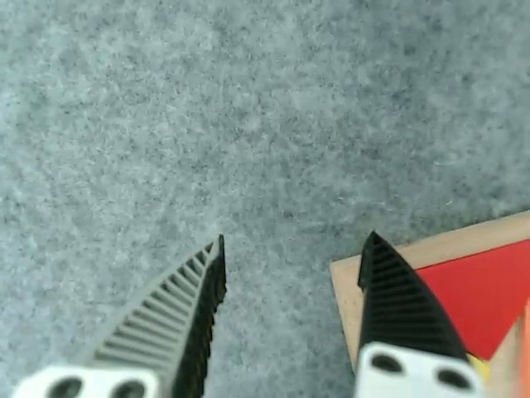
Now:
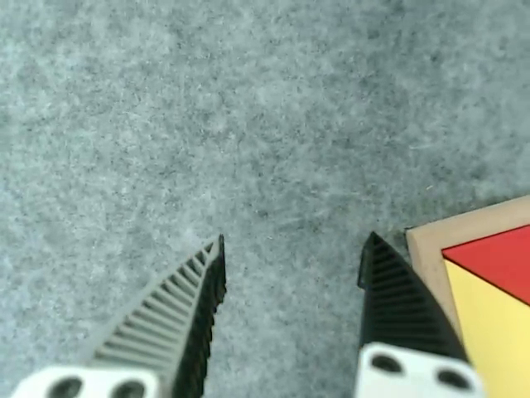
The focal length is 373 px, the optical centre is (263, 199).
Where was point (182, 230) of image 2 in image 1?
[208, 225]
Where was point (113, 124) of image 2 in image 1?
[150, 115]
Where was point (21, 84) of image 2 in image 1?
[62, 67]
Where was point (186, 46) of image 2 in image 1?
[228, 45]
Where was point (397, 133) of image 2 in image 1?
[424, 148]
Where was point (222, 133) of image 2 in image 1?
[255, 132]
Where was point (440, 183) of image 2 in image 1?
[459, 199]
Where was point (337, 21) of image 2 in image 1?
[376, 34]
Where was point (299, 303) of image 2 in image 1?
[314, 304]
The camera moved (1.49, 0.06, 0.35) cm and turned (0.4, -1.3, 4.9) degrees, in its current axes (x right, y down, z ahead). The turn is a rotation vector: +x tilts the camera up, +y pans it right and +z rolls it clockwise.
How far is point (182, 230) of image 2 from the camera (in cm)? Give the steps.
In image 1: (208, 225)
Lens distortion: small
Without the rotation = (208, 225) rotated by (-0.4, 1.3, -4.9) degrees = (219, 232)
Shift in x = 219 − 182 = 37 px
Pixels from centre = 219 − 263 = -44 px
Depth = (focal length × move right − pixels from centre × move ahead) / shift = (373 × 1.49 − (-44) × 0.35) / 37 = (555.77 − (-15.4)) / 37 = 571.17 / 37 = 15.4 cm
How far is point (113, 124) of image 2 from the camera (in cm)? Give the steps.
In image 1: (150, 115)
Lens distortion: small
Without the rotation = (150, 115) rotated by (-0.4, 1.3, -4.9) degrees = (153, 128)
Shift in x = 153 − 113 = 40 px
Pixels from centre = 153 − 263 = -110 px
Depth = (focal length × move right − pixels from centre × move ahead) / shift = (373 × 1.49 − (-110) × 0.35) / 40 = (555.77 − (-38.5)) / 40 = 594.27 / 40 = 14.9 cm
